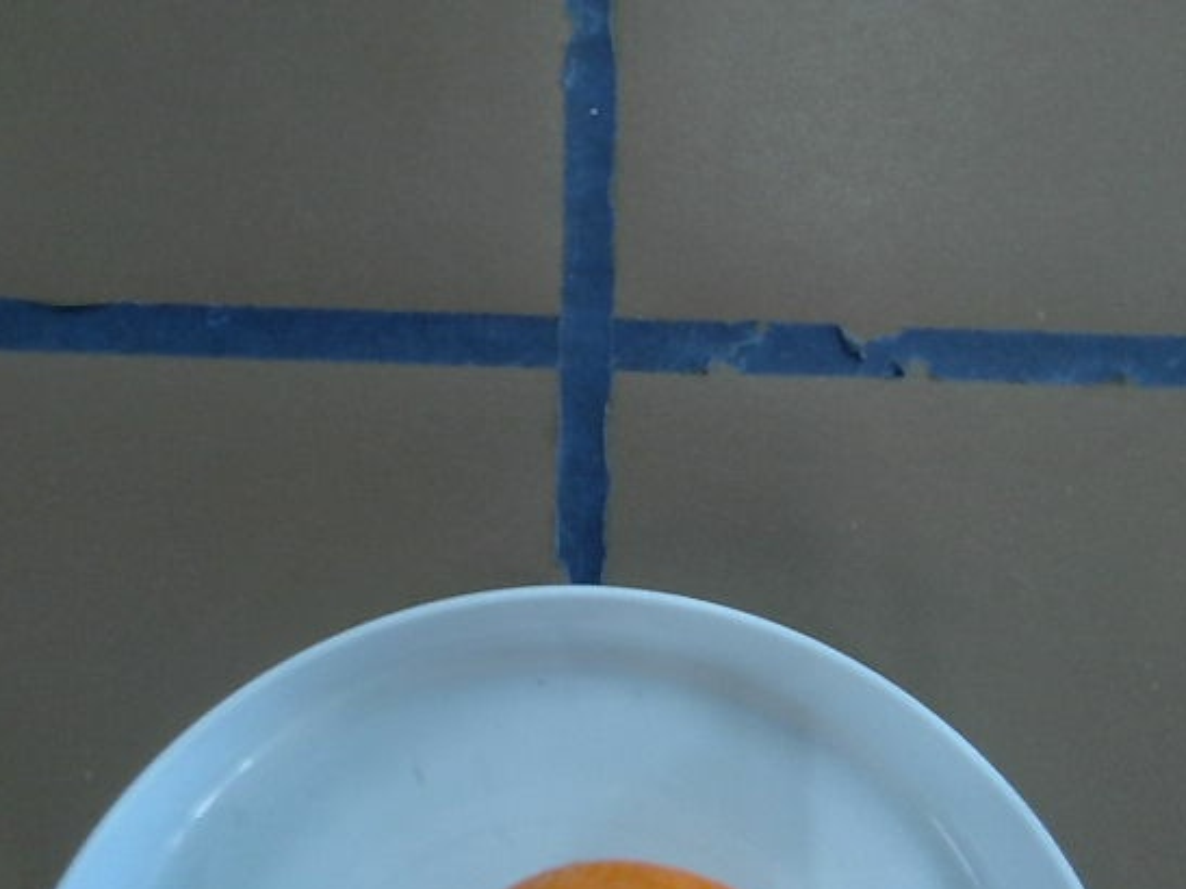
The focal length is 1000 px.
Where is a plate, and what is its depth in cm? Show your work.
Position in the image: (462, 746)
Edge pixels: (111, 813), (1030, 813)
Apparent size = 1030 - 111 = 919 px
Physical size ~ 14.9 cm
Distance from the camera = focal length * physical size / apparent size = 1000 * 14.9 / 919 = 16.2 cm
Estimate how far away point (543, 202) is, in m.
0.185
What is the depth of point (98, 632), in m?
0.180
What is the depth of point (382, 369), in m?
0.184
